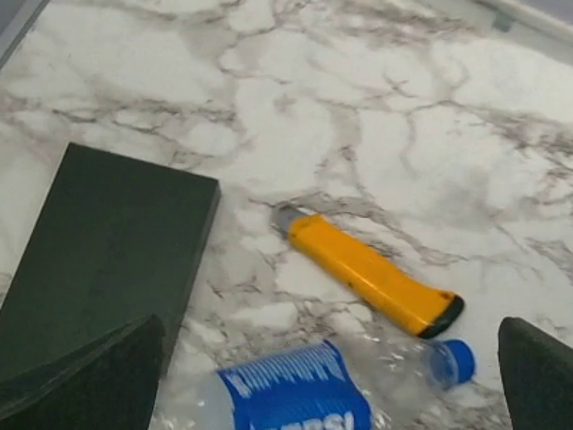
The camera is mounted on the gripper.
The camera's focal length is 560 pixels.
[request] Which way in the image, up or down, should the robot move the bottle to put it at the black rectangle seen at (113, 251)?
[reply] up
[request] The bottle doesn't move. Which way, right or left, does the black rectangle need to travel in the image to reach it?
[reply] right
